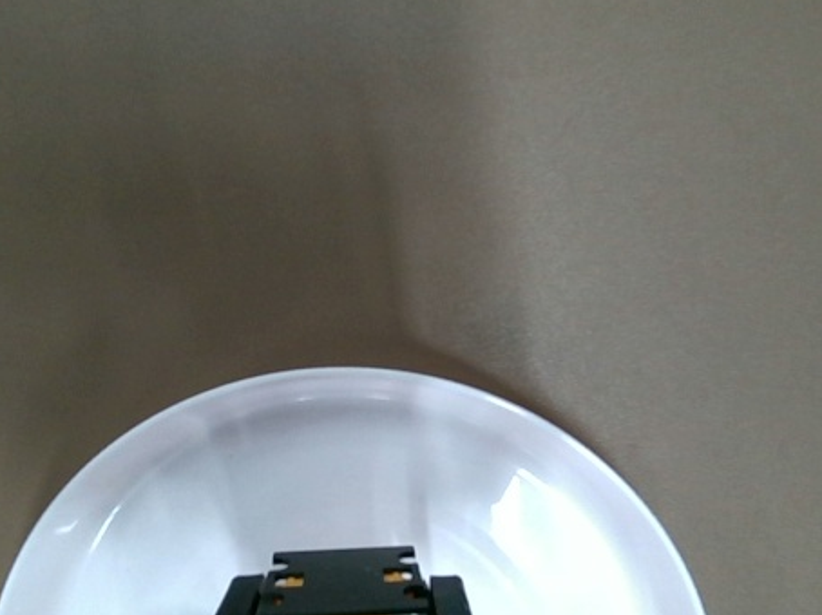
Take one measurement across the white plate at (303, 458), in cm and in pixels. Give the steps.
Actual size ≈ 15.7 cm
Edges: (33, 530), (672, 546)
Size in the image = √((672 - 33)² + (546 - 530)²) = 639 px
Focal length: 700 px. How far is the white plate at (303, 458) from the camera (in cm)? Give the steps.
Depth = focal length × actual size / size in the image = 700 × 15.7 / 639 = 17.2 cm
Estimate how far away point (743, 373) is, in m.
0.177
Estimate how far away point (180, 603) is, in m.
0.181
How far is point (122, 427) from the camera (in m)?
0.180
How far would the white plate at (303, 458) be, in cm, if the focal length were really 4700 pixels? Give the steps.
Depth = focal length × actual size / size in the image = 4700 × 15.7 / 639 = 115.5 cm
